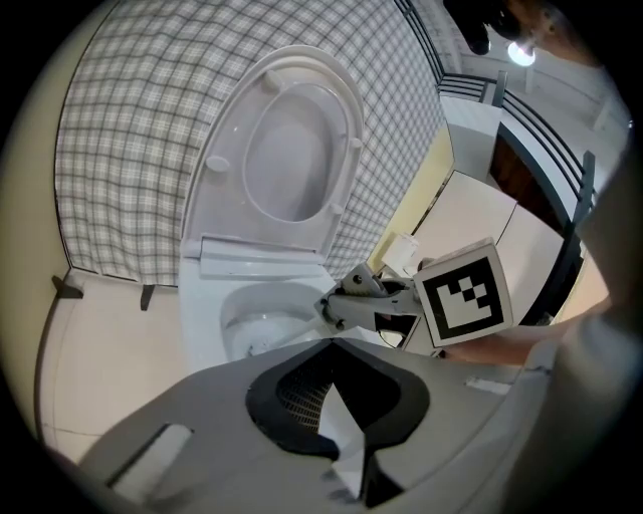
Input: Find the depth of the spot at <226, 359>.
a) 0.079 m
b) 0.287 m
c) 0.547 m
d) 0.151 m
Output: d
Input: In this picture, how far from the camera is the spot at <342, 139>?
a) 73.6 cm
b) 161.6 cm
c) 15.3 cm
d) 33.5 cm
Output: d
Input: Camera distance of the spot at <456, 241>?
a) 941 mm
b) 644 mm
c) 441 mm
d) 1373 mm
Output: d
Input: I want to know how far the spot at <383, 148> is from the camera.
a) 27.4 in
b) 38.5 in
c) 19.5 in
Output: a
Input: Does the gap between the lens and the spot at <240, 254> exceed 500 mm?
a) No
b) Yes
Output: a
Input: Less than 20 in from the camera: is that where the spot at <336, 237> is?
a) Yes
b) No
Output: b
